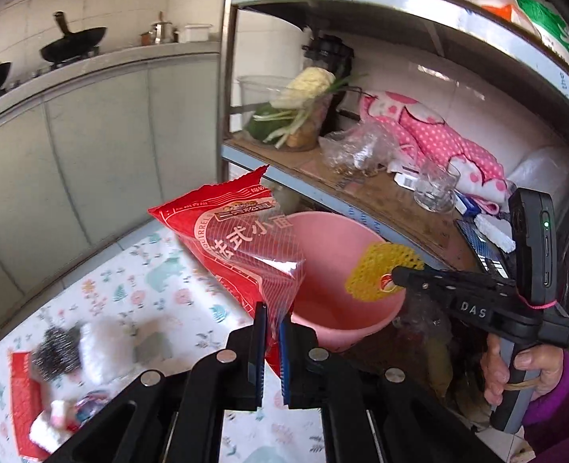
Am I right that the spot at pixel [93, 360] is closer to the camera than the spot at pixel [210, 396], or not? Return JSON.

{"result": false}

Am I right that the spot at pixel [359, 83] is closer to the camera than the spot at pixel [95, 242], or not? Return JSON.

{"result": true}

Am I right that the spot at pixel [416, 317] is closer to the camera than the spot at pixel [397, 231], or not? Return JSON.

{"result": false}

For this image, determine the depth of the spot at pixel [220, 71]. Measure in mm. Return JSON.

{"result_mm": 459}

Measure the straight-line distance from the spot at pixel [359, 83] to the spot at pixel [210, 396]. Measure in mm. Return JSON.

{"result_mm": 829}

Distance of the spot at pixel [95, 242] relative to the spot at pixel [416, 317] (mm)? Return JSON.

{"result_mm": 1206}

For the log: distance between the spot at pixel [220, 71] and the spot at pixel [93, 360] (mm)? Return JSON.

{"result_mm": 574}

